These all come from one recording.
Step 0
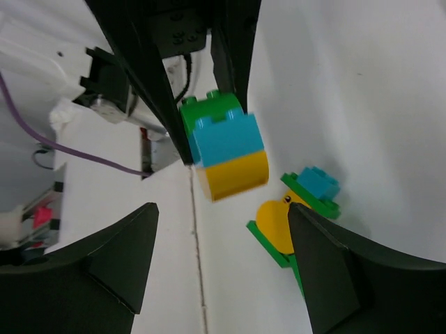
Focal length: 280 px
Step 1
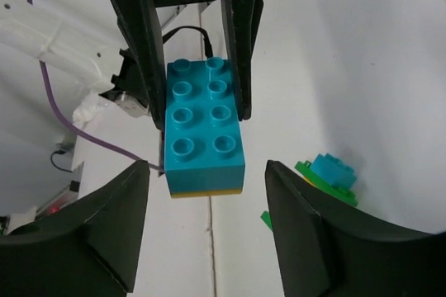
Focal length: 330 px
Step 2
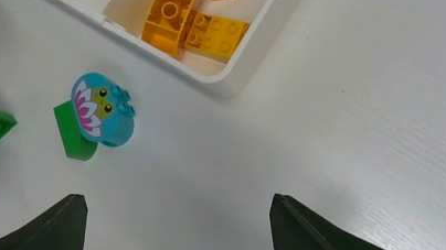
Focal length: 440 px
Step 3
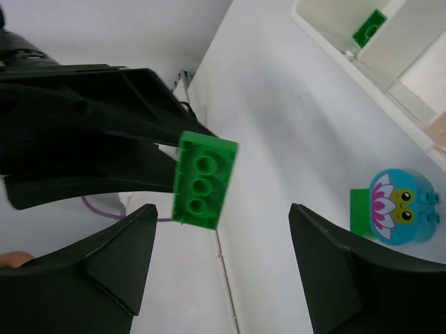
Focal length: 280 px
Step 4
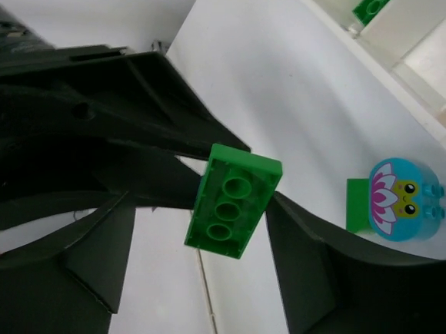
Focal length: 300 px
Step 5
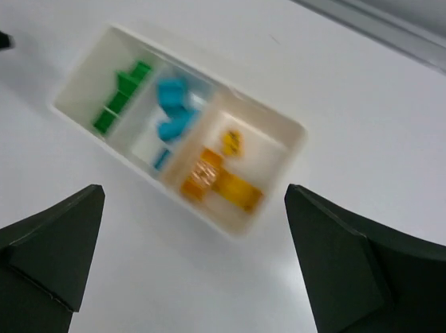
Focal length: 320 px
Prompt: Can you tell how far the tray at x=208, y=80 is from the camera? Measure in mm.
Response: That's 377 mm.

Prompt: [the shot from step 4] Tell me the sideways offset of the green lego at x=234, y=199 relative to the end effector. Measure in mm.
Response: 16 mm to the right.

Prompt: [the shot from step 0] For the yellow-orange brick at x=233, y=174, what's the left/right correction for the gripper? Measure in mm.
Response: Close to 6 mm to the right.

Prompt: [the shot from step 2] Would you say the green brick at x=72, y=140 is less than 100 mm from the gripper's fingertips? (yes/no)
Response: no

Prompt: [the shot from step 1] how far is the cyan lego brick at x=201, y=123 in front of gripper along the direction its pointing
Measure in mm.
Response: Estimated 8 mm.

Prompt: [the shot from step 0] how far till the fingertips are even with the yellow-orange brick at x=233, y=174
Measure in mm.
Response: 6 mm from the fingertips.

